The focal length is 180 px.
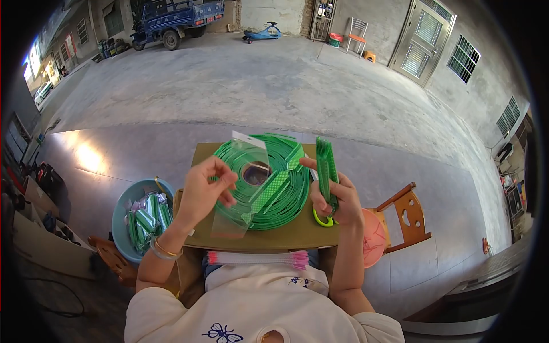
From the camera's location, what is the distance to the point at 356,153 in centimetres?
129.7

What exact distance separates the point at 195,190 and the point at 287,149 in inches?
13.55

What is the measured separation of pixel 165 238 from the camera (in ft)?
0.757

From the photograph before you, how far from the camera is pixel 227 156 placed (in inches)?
18.98

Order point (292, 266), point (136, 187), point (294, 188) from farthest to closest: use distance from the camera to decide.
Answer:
point (136, 187), point (294, 188), point (292, 266)

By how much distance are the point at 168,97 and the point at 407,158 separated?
99.47 inches

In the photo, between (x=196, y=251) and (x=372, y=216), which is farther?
(x=372, y=216)

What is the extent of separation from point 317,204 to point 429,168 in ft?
6.011

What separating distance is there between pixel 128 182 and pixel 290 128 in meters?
1.332

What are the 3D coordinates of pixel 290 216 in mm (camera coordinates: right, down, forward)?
(51, 109, 424)

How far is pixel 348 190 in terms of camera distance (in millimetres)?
257

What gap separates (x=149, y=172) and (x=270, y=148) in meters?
1.042

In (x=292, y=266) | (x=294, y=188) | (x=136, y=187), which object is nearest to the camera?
(x=292, y=266)

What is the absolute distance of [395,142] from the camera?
1400 mm

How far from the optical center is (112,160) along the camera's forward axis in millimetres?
1125

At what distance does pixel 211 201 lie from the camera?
24.5cm

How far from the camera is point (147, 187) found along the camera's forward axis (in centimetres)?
60.9

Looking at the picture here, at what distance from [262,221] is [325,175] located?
219 millimetres

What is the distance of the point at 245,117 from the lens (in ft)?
4.557

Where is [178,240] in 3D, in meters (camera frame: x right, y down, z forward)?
(-0.145, 0.109, 0.237)

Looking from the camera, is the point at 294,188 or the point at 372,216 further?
the point at 372,216

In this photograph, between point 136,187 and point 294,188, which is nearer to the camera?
point 294,188

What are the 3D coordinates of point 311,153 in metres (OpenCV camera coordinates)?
(0.228, -0.106, 0.949)
